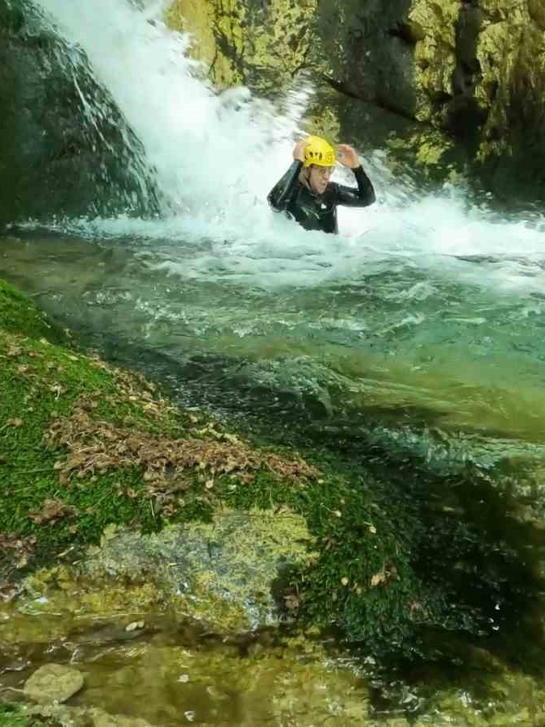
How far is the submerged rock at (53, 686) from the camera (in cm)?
228.9
